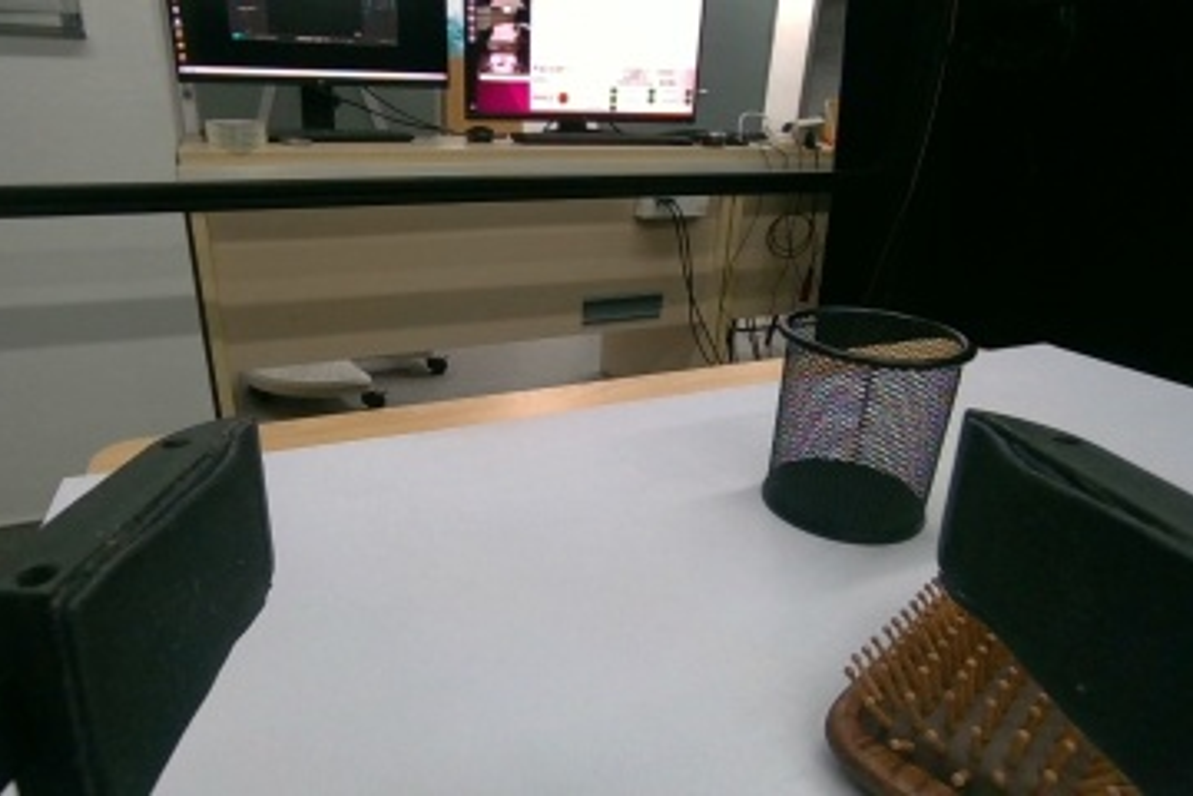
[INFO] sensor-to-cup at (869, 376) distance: 32cm
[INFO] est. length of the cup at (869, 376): 13cm
